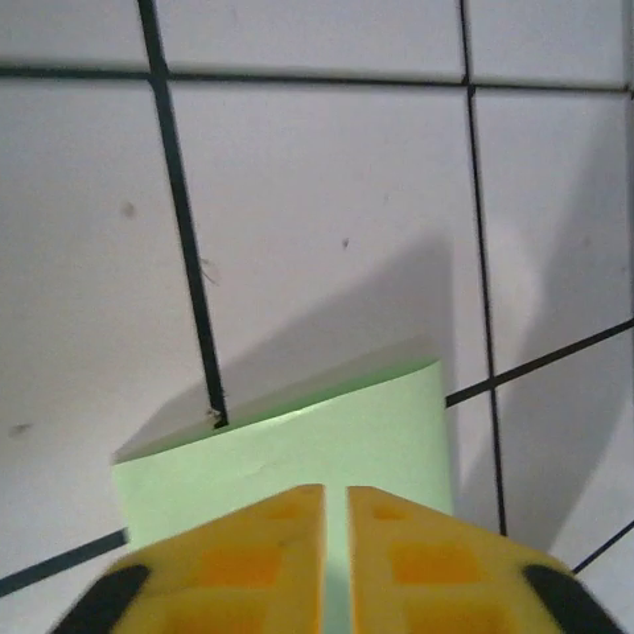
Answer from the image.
the paper at 304,443 fingertip range ... 50 millimeters
